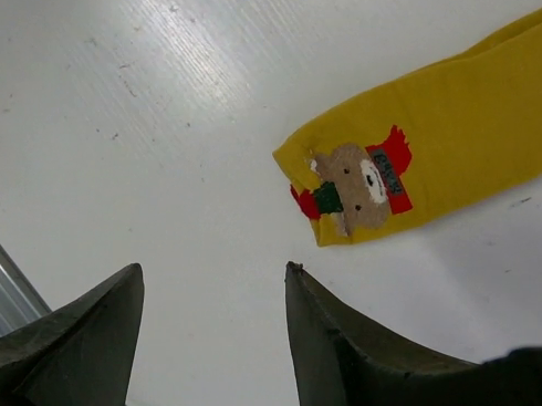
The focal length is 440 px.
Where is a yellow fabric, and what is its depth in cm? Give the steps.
Position in the image: (482, 117)
Edge pixels: (420, 69), (481, 198)
Size in pixels = √((481 − 420)² + (198 − 69)²) = 143 px
Actual size ≈ 7.8 cm
Depth = focal length × actual size ÷ size in pixels = 440 × 7.8 ÷ 143 = 24.0 cm
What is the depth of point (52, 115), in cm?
34.4
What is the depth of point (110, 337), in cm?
10.8
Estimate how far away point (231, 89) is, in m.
0.285
